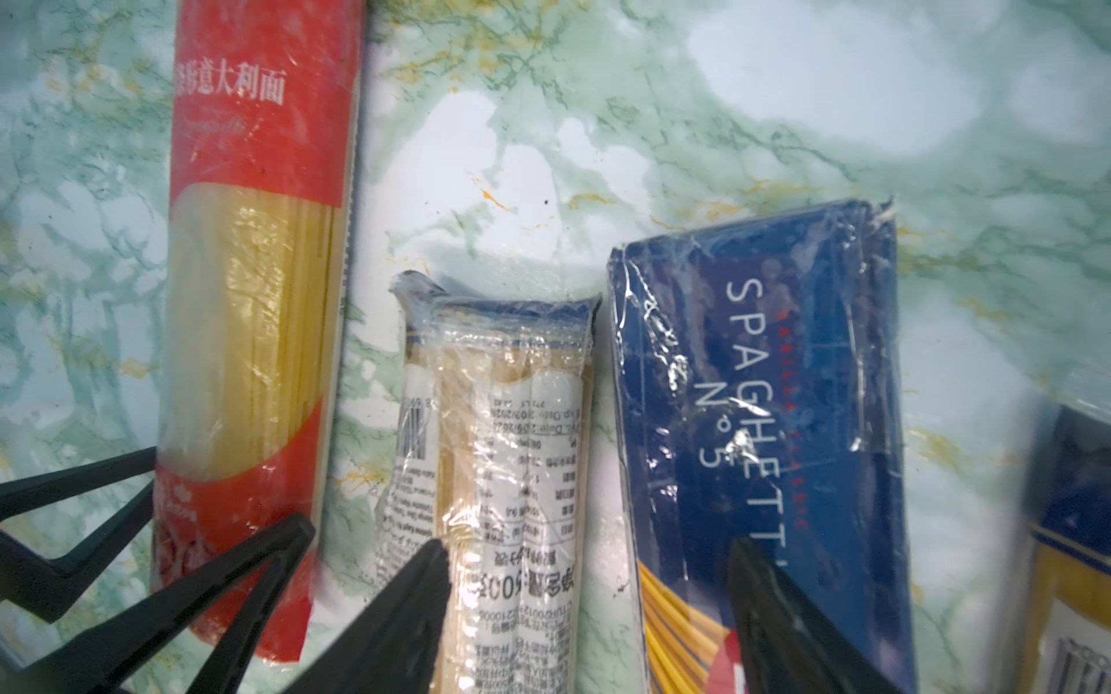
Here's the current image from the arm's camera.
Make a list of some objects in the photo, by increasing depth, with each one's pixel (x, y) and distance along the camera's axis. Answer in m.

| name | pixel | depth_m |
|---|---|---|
| blue spaghetti package | [756, 362] | 0.100 |
| clear pasta package | [492, 448] | 0.127 |
| clear pasta package | [264, 122] | 0.147 |

